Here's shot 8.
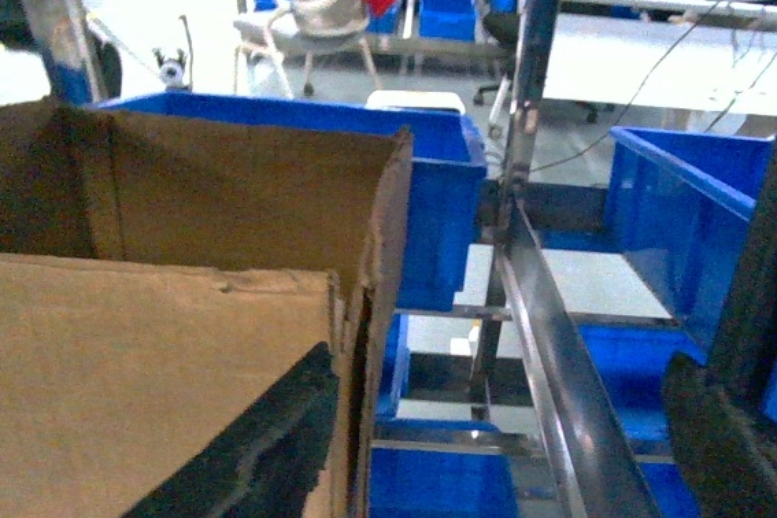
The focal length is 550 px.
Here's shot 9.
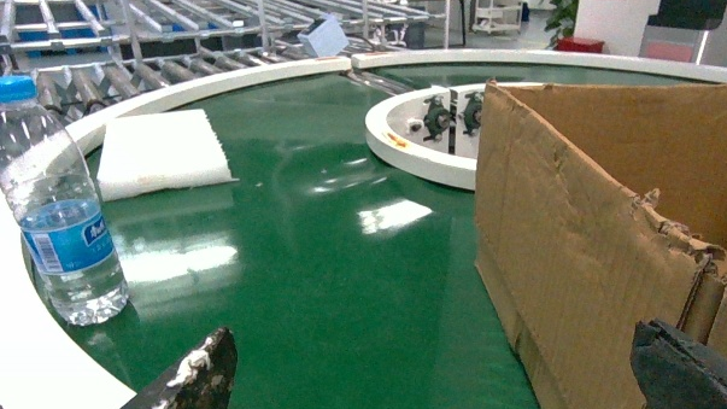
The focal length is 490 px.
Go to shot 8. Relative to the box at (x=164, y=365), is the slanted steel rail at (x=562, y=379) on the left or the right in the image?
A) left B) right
B) right
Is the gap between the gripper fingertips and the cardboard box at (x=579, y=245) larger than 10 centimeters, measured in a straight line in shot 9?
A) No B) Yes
B) Yes
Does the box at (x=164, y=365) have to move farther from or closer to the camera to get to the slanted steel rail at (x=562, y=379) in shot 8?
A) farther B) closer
A) farther
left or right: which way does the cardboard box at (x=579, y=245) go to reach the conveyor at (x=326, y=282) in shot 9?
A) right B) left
B) left
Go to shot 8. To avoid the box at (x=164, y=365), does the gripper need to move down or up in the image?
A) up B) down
A) up
